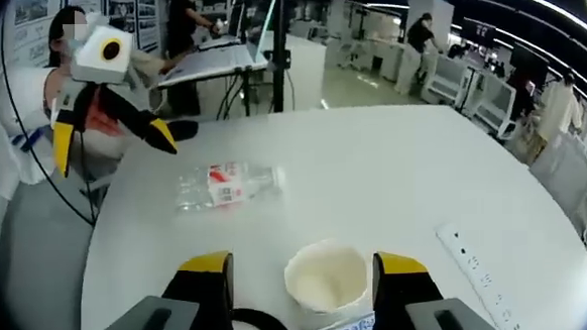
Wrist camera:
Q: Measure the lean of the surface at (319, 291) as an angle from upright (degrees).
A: 89 degrees
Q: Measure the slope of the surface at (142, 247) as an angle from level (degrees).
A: 0 degrees
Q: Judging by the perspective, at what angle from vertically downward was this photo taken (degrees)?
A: 51 degrees
